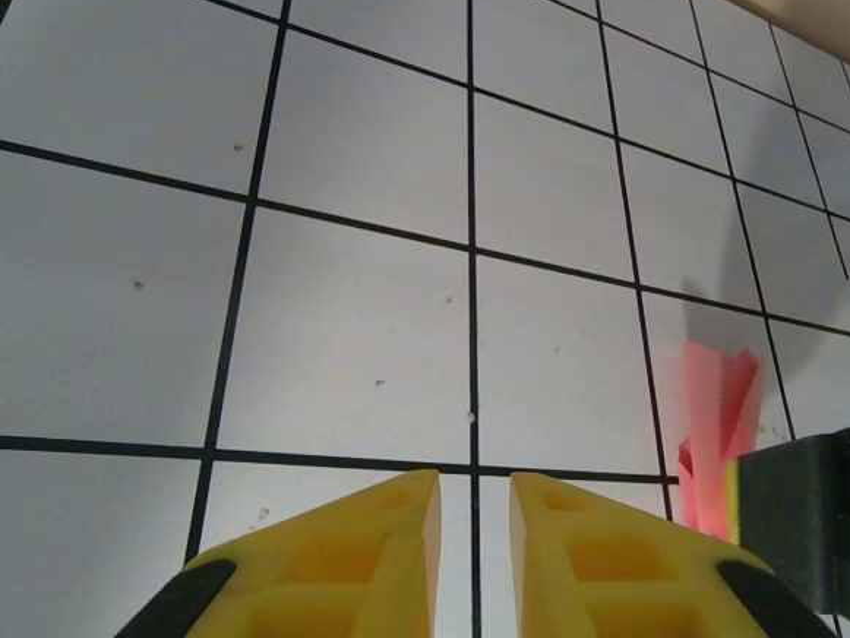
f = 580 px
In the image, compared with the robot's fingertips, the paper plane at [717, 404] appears higher.
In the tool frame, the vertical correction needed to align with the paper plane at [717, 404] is 5 in down.
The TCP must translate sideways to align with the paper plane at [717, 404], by 5 in to the right.
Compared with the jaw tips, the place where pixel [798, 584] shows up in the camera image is lower.
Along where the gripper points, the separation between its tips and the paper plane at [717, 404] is 7 in.
